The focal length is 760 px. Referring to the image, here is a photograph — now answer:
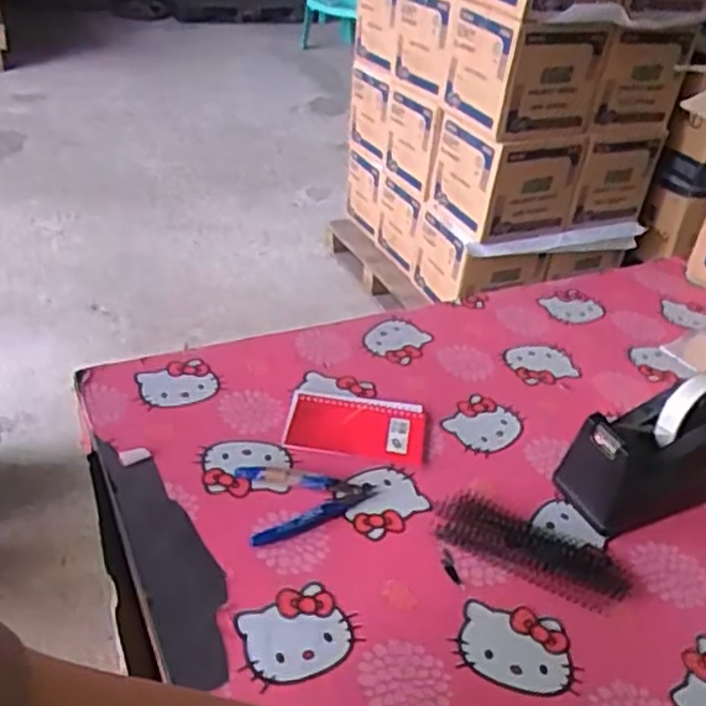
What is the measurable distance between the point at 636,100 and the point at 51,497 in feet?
6.74

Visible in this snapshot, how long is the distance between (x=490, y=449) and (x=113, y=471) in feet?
1.18

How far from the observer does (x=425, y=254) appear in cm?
257.8

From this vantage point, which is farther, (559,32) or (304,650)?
(559,32)

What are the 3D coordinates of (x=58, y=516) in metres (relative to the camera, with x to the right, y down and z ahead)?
(-0.707, 0.392, 1.831)

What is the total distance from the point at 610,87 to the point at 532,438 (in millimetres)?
1879

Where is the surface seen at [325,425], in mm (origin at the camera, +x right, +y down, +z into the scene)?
(-27, 72, 747)

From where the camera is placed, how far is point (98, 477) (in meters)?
0.68

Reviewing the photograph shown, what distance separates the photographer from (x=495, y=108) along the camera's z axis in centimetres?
214.9

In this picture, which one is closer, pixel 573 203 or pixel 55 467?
pixel 55 467

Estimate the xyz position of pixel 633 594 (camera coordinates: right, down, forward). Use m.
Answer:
(0.228, 0.196, 0.618)

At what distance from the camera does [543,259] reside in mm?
2427

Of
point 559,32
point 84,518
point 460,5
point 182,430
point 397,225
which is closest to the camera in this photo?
point 182,430

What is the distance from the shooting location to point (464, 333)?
91.6cm

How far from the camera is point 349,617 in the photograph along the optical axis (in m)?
0.57

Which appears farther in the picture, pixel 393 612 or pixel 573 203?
pixel 573 203

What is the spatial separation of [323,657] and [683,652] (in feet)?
0.90

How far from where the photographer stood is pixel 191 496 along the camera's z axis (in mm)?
664

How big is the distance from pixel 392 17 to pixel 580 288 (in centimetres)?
198.3

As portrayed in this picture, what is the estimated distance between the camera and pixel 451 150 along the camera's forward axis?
2.40 meters

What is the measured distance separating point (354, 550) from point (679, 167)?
2.32 m

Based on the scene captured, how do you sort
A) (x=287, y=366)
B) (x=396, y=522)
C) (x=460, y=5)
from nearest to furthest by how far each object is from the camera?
1. (x=396, y=522)
2. (x=287, y=366)
3. (x=460, y=5)

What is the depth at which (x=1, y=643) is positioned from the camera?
255 millimetres
